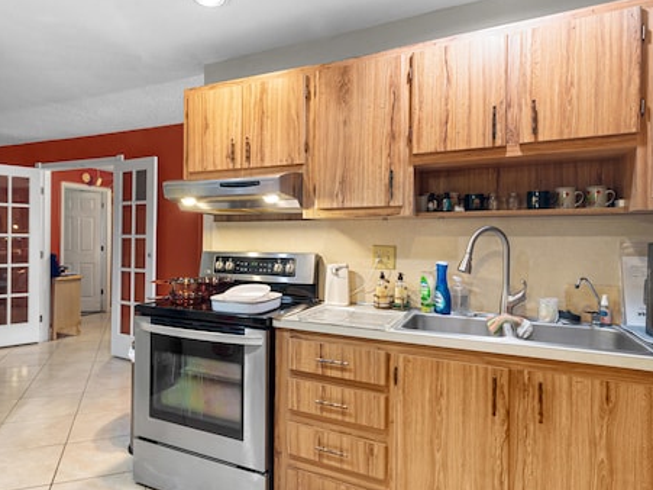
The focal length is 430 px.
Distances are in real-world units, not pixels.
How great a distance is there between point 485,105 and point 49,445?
3013mm

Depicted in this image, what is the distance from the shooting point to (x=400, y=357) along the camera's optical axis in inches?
70.0

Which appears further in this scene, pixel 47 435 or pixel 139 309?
pixel 47 435

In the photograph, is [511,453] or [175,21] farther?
[175,21]

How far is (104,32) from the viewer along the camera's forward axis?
2.39 metres

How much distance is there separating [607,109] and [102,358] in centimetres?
451

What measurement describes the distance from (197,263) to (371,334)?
9.46 feet

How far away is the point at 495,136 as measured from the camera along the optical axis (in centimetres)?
199

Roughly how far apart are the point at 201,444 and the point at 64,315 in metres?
3.94

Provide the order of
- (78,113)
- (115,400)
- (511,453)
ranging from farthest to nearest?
(78,113), (115,400), (511,453)

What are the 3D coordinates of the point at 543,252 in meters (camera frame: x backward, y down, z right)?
(-2.21, 0.04, 1.01)

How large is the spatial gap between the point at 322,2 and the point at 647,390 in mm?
2094

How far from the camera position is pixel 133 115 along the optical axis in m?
4.02

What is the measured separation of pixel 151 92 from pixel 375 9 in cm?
201

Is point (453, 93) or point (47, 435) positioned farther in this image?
point (47, 435)

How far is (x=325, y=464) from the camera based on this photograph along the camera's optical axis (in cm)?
189

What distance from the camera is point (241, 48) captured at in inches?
105

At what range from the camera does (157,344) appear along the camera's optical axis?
2.11 m

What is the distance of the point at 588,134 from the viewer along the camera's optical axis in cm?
187

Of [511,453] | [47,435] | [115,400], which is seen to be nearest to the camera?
[511,453]

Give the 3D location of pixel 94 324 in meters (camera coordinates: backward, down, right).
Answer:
(-5.82, 1.13, -3.30)

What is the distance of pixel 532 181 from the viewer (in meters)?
2.20

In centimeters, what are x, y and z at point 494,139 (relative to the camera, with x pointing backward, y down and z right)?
(-200, -46, 72)
